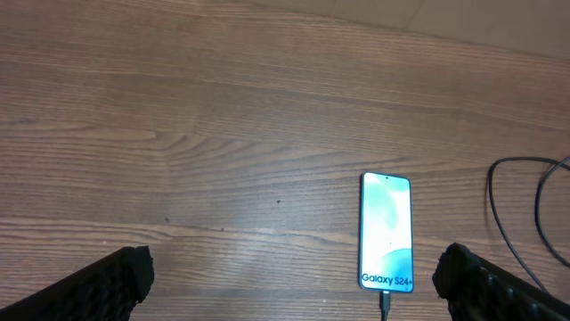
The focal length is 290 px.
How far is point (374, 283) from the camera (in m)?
0.372
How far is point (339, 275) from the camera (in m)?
0.373
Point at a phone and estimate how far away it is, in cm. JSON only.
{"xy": [386, 251], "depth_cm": 38.8}
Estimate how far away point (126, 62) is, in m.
0.409
